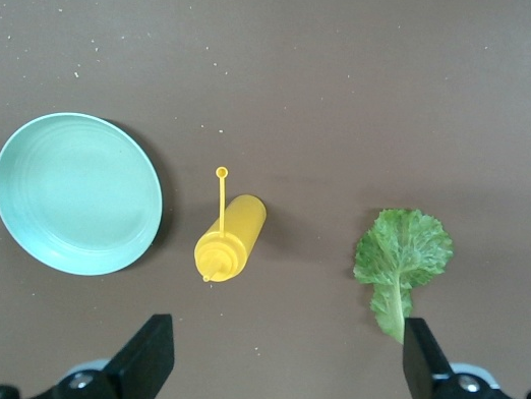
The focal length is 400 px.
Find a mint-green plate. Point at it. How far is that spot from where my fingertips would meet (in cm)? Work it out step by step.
Where the fingertips would meet: at (292, 326), depth ≈ 16.4 cm
Mint-green plate: at (78, 191), depth ≈ 48.4 cm
Forward = object depth - fingertip depth = 48.4 - 16.4 = 32.0 cm
Right of the fingertips ≈ -28.5 cm
Down from the fingertips ≈ -4.9 cm
Straight-line distance = sqrt(forward^2 + right^2 + down^2) = sqrt(32.0^2 + (-28.5)^2 + (-4.9)^2) = 43.1 cm
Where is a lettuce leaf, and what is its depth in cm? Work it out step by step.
Position in the image: (407, 247)
Edge pixels: (371, 307), (425, 215)
Apparent size = sqrt((425 - 371)^2 + (307 - 215)^2) = 107 px
True size ≈ 13.5 cm
Distance from the camera = focal length * true size / apparent size = 400 * 13.5 / 107 = 50.5 cm
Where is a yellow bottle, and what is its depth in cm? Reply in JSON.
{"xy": [224, 249], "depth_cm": 34.2}
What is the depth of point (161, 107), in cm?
46.5
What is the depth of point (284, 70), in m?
0.456
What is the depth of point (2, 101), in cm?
46.5
